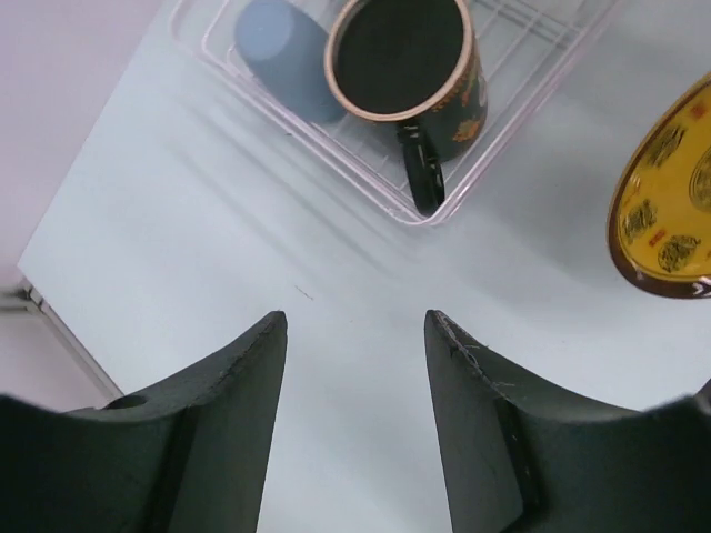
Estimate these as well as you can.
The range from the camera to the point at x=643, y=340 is 342mm.
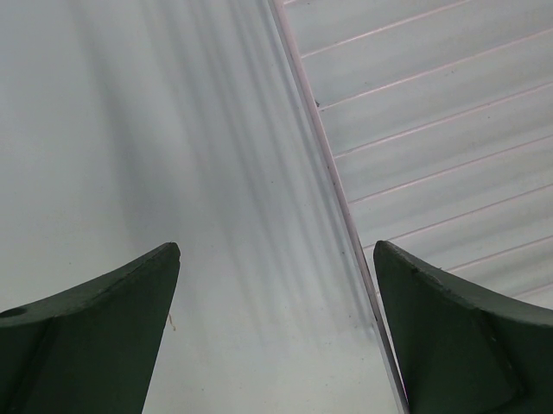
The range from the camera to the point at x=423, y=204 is 221mm.
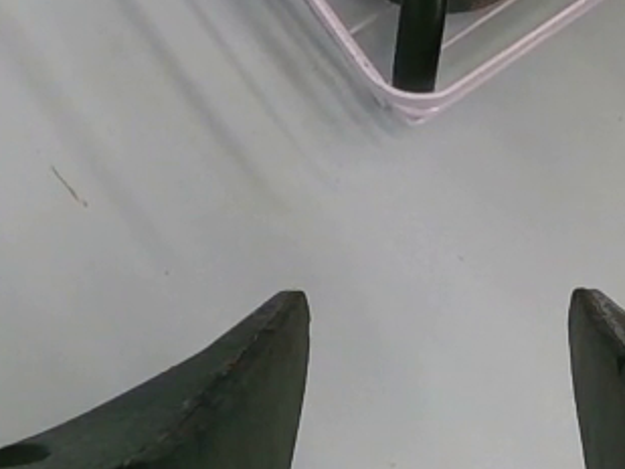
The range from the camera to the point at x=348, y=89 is 371mm.
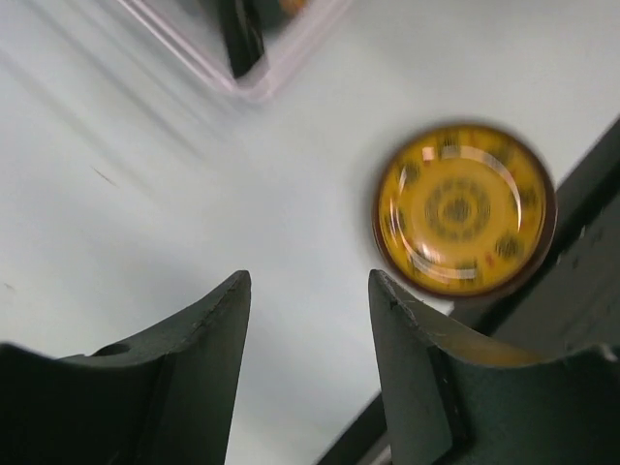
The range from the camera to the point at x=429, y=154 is 326mm.
